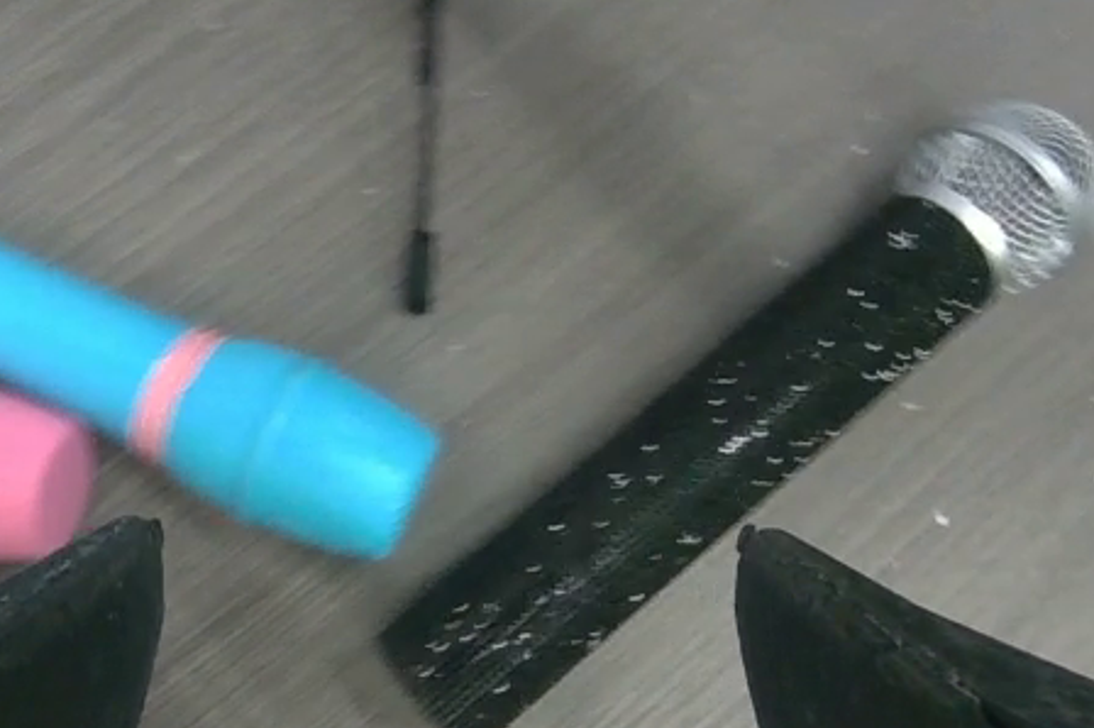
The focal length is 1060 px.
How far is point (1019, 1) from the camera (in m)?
0.328
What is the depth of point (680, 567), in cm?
26.8
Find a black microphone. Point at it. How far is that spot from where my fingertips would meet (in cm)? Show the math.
Where the fingertips would meet: pixel (445, 541), depth ≈ 14.9 cm
Black microphone: pixel (992, 211), depth ≈ 26.8 cm
Ahead = object depth - fingertip depth = 26.8 - 14.9 = 11.9 cm
Right of the fingertips ≈ 13.7 cm
Down from the fingertips ≈ -7.0 cm
Total distance = √(ahead² + right² + down²) = √(11.9² + 13.7² + (-7.0)²) = 19.4 cm
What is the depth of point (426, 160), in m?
0.310
